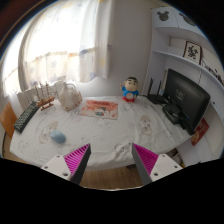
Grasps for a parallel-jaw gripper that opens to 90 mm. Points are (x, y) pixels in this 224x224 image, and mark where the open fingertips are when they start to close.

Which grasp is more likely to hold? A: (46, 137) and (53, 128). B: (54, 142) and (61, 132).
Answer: B

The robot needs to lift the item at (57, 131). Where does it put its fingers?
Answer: [[53, 142], [63, 132]]

